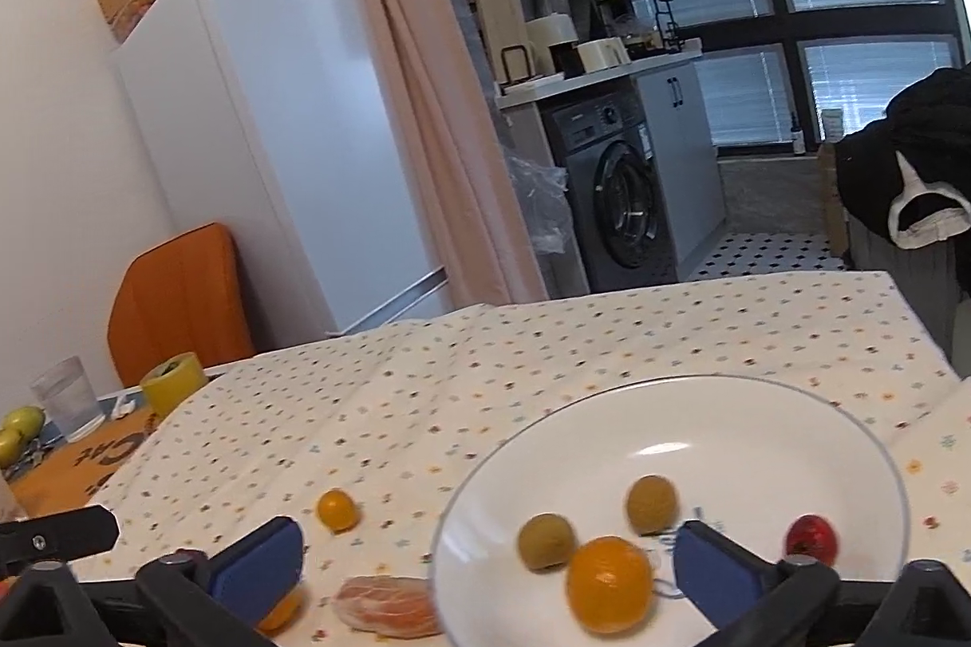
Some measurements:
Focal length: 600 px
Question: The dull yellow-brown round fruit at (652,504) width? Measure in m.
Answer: 0.025 meters.

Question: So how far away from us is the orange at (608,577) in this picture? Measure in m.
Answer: 0.219 meters.

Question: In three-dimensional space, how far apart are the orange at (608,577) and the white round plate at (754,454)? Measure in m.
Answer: 0.113 meters.

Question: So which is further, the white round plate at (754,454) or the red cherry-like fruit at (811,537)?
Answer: The white round plate.

